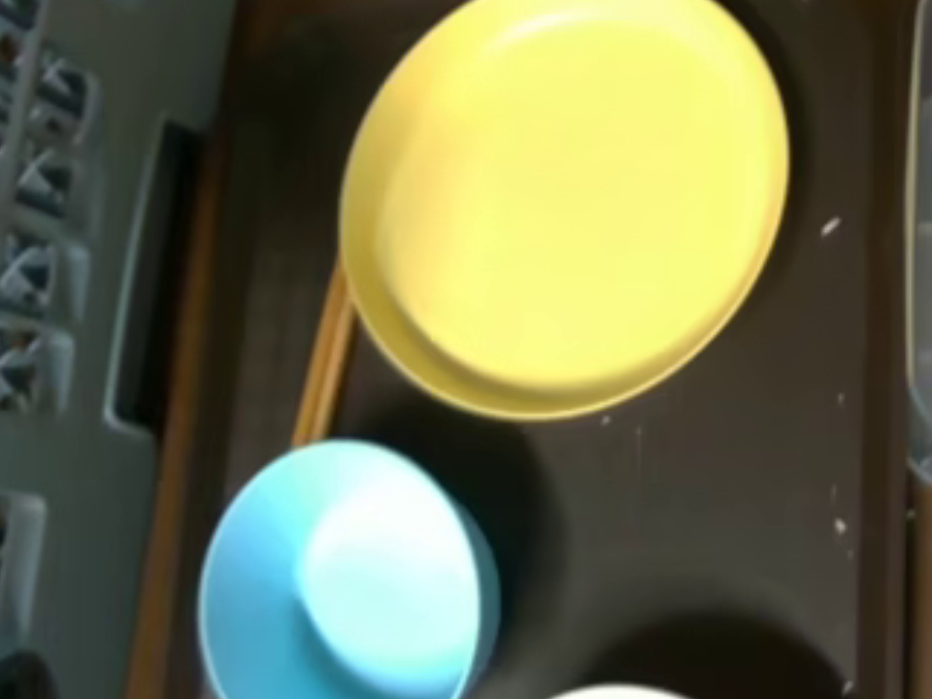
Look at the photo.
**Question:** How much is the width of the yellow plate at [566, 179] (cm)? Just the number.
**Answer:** 18.4

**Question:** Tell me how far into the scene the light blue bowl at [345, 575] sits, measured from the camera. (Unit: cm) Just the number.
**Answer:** 39.2

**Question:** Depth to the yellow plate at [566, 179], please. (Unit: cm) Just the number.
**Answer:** 38.3

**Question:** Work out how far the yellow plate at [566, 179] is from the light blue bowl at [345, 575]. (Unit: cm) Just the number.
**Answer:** 18.6

